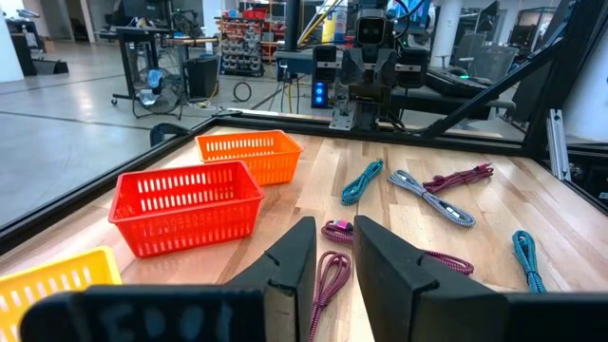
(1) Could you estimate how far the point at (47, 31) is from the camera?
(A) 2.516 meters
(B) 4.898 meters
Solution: B
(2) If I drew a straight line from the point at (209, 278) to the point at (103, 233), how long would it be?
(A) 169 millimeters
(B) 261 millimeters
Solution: A
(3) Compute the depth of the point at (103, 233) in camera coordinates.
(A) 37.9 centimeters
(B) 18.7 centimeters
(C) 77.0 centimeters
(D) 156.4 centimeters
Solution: A
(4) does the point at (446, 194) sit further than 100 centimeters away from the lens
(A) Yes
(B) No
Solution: B
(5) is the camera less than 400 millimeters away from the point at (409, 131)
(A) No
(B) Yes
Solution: A
